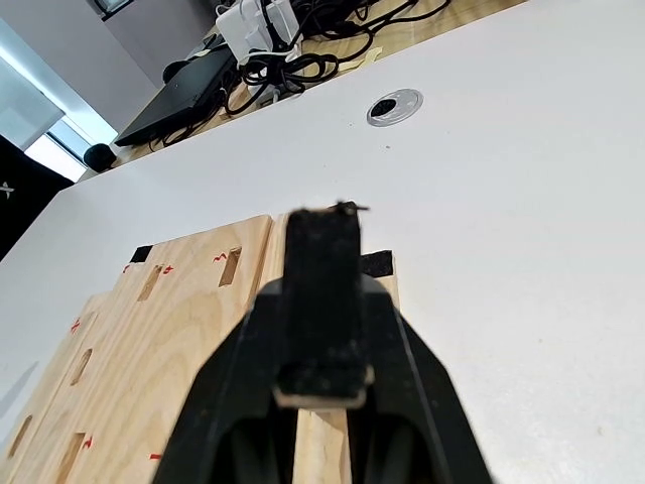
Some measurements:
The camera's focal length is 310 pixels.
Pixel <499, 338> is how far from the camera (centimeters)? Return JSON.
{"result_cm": 15.6}
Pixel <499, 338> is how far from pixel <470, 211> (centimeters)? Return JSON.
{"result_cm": 8.9}
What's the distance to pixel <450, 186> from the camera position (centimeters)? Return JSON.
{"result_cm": 22.5}
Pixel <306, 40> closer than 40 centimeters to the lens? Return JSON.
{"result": false}
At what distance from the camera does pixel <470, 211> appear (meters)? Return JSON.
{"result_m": 0.206}
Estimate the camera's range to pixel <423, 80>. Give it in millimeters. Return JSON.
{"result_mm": 323}
